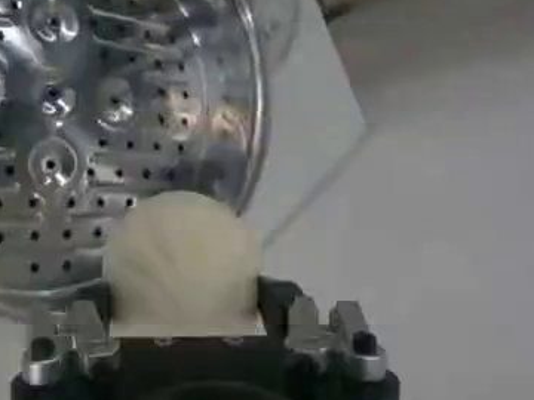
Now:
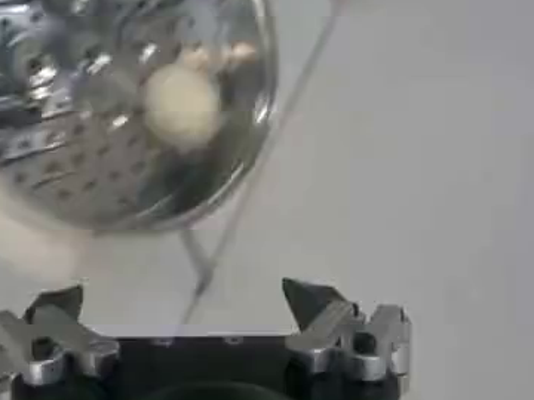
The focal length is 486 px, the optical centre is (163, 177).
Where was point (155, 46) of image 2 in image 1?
[135, 108]
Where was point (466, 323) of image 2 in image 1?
out of view
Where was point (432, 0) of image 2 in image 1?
[467, 147]
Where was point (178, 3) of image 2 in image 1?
[174, 68]
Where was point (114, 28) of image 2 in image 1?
[91, 74]
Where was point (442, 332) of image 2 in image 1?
out of view
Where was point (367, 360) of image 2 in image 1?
on the gripper
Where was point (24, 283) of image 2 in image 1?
out of view
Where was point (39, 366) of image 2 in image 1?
on the gripper
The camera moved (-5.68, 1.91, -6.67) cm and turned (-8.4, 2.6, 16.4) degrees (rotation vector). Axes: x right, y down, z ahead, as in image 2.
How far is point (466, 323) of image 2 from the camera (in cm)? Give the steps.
Match in image 1: out of view, so can't triangulate
Depth ≈ 40.1 cm
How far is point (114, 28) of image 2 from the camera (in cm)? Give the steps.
Match in image 1: (91, 74)
Lens distortion: small
Corrected for the turn = (91, 74) rotated by (8.4, -2.6, -16.4) degrees = (27, 26)
Shift in x = 27 − 114 = -87 px
Pixels from centre = 27 − 163 = -136 px
Depth = (focal length × move right − pixels from centre × move ahead) / shift = (486 × (-5.68) − (-136) × (-6.67)) / (-87) = (-2760.48 − 907.12) / (-87) = -3667.6 / (-87) = 42.2 cm
